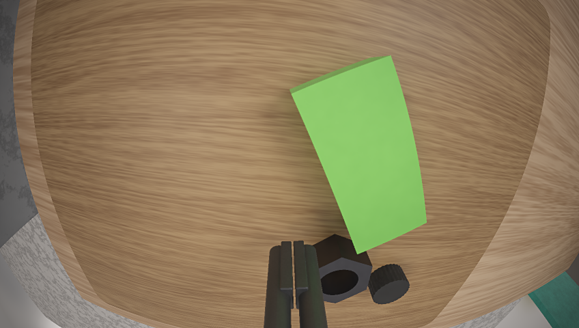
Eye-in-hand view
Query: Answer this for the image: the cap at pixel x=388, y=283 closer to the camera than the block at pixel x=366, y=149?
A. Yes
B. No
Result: B
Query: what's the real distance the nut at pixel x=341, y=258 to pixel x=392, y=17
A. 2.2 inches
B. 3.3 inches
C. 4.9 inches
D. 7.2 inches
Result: C
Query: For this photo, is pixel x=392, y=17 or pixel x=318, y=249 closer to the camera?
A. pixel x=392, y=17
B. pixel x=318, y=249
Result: A
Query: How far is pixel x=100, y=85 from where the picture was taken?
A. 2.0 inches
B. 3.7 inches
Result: B
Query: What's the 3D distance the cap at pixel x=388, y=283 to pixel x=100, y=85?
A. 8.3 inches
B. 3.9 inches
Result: A
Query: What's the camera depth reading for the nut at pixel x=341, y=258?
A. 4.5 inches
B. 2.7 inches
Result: A
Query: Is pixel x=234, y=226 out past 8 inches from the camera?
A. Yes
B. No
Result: B
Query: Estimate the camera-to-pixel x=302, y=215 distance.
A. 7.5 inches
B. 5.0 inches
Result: B
